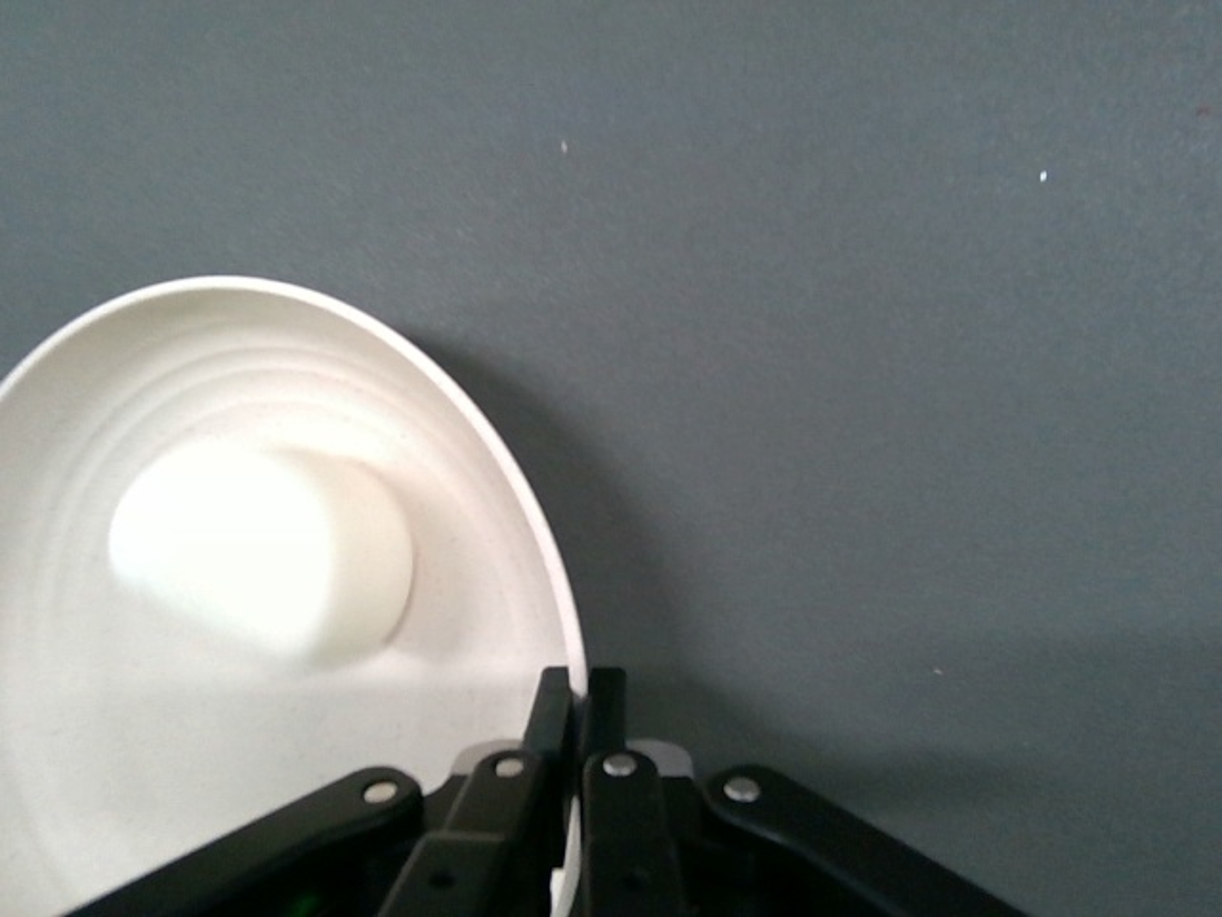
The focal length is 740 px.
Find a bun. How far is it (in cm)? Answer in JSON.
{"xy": [260, 556], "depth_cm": 16.9}
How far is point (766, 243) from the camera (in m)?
0.172
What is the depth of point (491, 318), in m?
0.187
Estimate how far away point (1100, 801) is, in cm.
15.6
